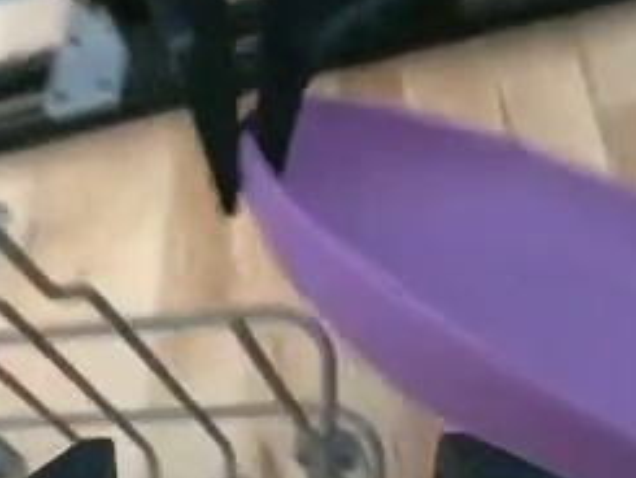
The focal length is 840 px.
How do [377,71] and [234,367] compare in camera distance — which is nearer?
[234,367]

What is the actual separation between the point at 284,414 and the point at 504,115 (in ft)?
0.662

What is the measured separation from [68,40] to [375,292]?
0.472m

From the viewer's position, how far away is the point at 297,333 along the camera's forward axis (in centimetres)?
40.4

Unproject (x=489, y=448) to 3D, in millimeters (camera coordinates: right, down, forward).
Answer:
(21, 26, 104)

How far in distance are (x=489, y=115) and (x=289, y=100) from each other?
300 mm

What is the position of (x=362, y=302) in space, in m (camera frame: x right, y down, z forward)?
(0.008, 0.012, 0.160)

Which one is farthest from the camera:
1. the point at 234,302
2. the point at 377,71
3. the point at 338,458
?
the point at 377,71

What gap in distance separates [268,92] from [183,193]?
0.310 metres

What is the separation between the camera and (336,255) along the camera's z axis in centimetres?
16.3

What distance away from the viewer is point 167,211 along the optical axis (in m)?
0.482

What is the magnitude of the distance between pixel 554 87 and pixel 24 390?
0.318 metres

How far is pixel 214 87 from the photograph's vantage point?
18.2 cm

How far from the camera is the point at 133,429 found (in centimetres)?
38.0

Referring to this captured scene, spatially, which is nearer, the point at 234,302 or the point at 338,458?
the point at 338,458

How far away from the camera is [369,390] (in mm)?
375

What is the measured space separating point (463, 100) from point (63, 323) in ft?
0.817

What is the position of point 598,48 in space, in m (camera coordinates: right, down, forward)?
(0.146, -0.099, 0.484)

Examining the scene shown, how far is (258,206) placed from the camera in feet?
0.604

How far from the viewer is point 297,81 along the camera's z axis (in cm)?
18.5

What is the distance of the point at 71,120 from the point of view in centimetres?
53.7

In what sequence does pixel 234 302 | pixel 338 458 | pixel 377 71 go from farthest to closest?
pixel 377 71 → pixel 234 302 → pixel 338 458
